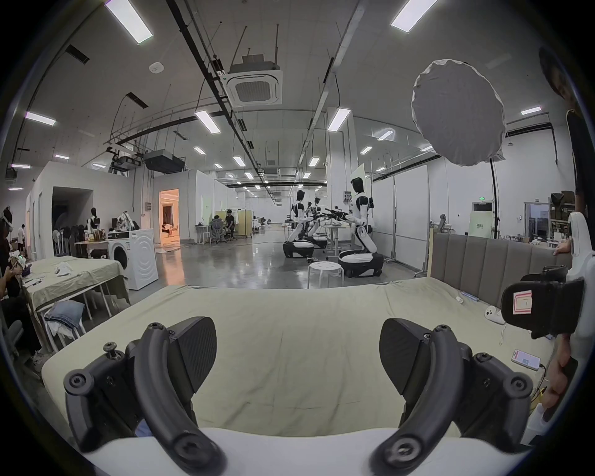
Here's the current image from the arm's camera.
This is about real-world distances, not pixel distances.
The distance of the spot at pixel [284, 196] from the spot at pixel [206, 277] is about five hundred eighty-four centimetres.
The distance from the camera to the spot at pixel [284, 196] exceeds that to the spot at pixel [348, 132] by two hundred two centimetres.
Relative to the camera, the spot at pixel [354, 200] sits at a depth of two hundred sixty-two centimetres.
The camera is separated from the spot at pixel [180, 237] by six hundred forty-six centimetres.
The z-distance from the camera to the spot at pixel [206, 277] is two hundred seventy-three centimetres.
The camera sees the spot at pixel [266, 126] at a depth of six hundred fifty-one centimetres.
